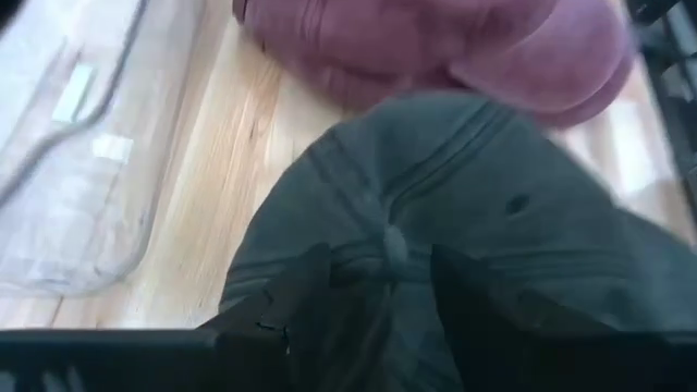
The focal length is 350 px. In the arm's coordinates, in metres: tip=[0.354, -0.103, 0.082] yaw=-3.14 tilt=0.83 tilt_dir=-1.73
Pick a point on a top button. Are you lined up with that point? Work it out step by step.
Top button: pixel (394, 245)
Spot straight below the gripper: (381, 263)
Gap right in the picture ~ 0.005 m
Gap up in the picture ~ 0.006 m
Picture right, in the arm's axes = (cos(yaw), sin(yaw)) = (cos(-3.14), sin(-3.14)) = (-1.000, -0.002)
Picture up, in the arm's axes = (-sin(yaw), cos(yaw)) = (0.002, -1.000)
Move = gap right * picture right + gap up * picture up = 0.005 * (-1.000, -0.002) + 0.006 * (0.002, -1.000) = (-0.005, -0.006) m
New position = tip + move = (0.354, -0.103) + (-0.005, -0.006) = (0.349, -0.109) m
Distance to move = sqrt((-0.005)**2 + (-0.006)**2) = 0.008 m
Lined up (within 0.02 m)? 0.008 < 0.02, so yes
